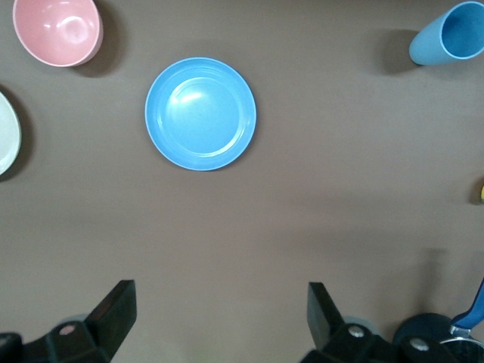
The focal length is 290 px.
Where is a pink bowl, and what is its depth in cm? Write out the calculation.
Position in the image: (59, 32)
Opposite edges: (17, 33), (102, 33)
Span in the image = 102 - 17 = 85 px
Actual span ≈ 14.1 cm
Depth = focal length × actual span / span in the image = 290 × 14.1 / 85 = 48.1 cm
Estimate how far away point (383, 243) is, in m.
0.591
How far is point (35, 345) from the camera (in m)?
0.104
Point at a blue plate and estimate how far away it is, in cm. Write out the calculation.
Position in the image: (200, 105)
Opposite edges: (200, 57), (200, 170)
Span in the image = 170 - 57 = 113 px
Actual span ≈ 20.0 cm
Depth = focal length × actual span / span in the image = 290 × 20.0 / 113 = 51.3 cm
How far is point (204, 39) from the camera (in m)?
0.521
